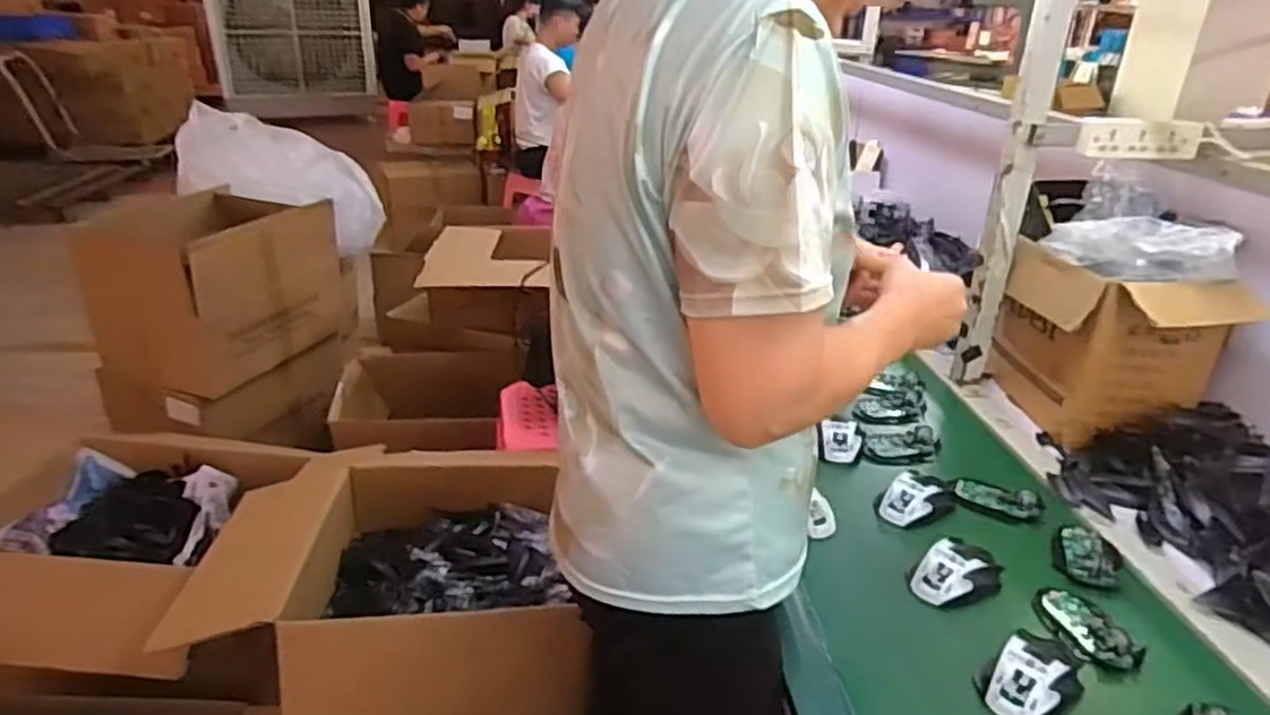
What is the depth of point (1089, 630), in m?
0.81
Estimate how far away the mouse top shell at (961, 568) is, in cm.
87.7
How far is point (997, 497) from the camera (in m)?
1.01
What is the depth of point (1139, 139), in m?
1.13
